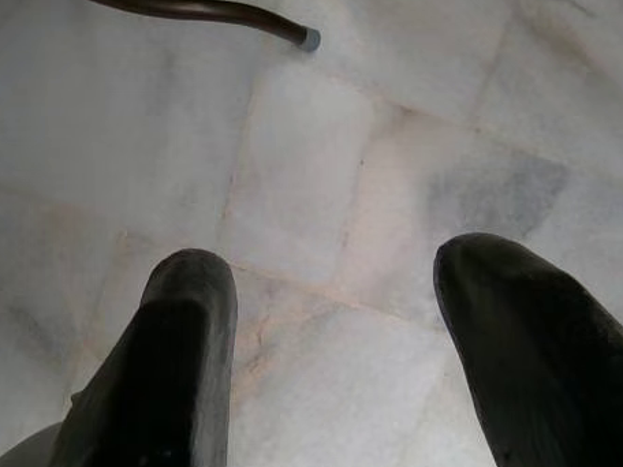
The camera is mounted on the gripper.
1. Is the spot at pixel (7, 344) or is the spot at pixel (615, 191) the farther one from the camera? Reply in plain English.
Between the spot at pixel (7, 344) and the spot at pixel (615, 191), the more distant from the lens is the spot at pixel (615, 191).
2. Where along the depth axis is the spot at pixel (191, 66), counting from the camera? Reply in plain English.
The estimated depth of the spot at pixel (191, 66) from the camera is 0.680 metres.
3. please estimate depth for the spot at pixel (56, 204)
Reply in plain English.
From the viewpoint of this photo, the spot at pixel (56, 204) is 0.638 metres away.
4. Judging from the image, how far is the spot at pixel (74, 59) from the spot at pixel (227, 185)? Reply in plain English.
The distance of the spot at pixel (74, 59) from the spot at pixel (227, 185) is about 0.241 metres.
